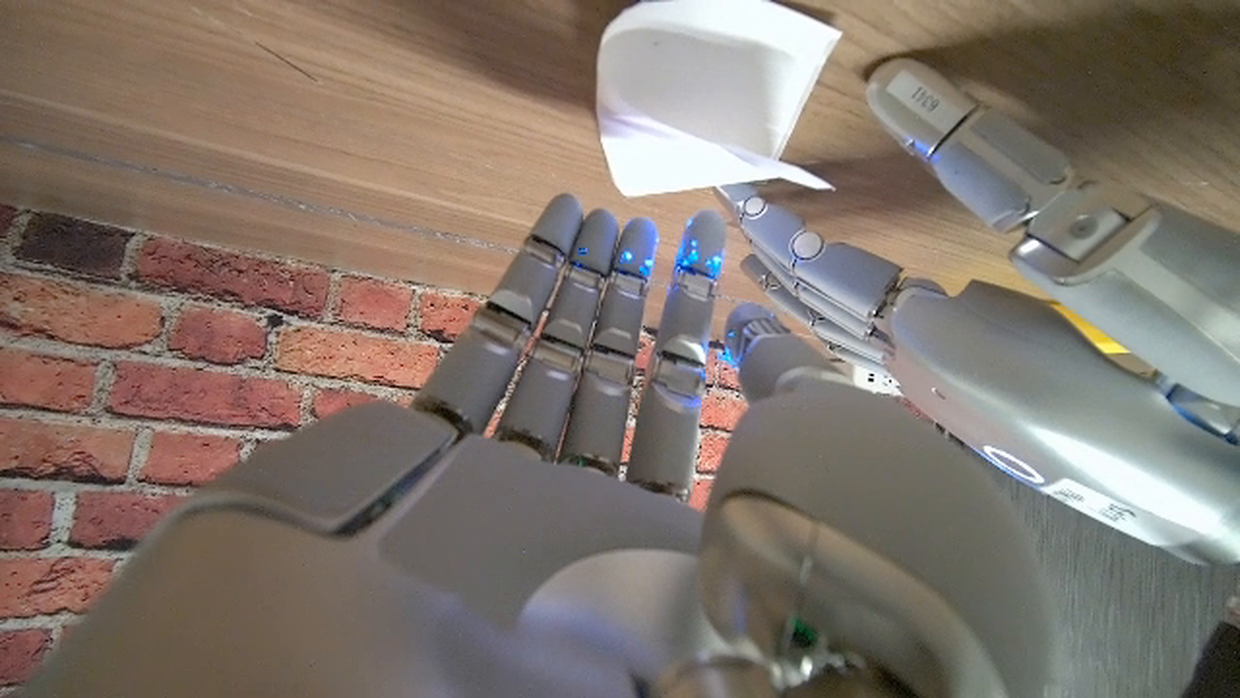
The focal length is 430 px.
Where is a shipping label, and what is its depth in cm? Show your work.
Position in the image: (710, 84)
Endpoints: (597, 97), (806, 97)
Size in the image = 806 − 597 = 209 px
Real size ≈ 7.6 cm
Distance = focal length × real size / size in the image = 430 × 7.6 / 209 = 15.6 cm
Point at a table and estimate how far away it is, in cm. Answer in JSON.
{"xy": [291, 97], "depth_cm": 19.3}
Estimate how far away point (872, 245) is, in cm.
27.6
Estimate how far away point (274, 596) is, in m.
0.048
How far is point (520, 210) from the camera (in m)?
0.292
